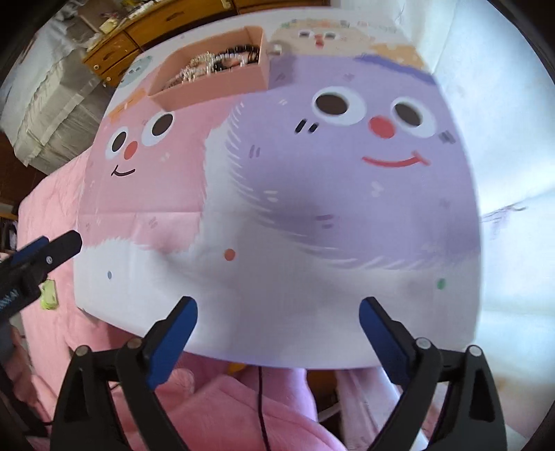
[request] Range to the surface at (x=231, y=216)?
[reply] 22.0 centimeters
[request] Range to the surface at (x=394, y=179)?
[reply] 19.5 centimeters
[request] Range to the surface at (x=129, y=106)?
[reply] 28.4 centimeters
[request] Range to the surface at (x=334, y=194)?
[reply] 20.4 centimeters
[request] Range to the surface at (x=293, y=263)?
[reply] 20.5 centimeters
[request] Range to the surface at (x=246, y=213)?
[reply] 21.7 centimeters
